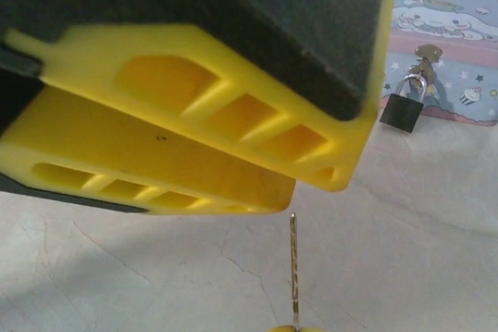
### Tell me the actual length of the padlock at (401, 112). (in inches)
2 inches

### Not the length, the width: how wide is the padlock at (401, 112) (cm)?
3 centimeters

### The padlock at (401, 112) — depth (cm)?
33 centimeters

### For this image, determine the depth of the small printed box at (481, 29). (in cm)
32 centimeters

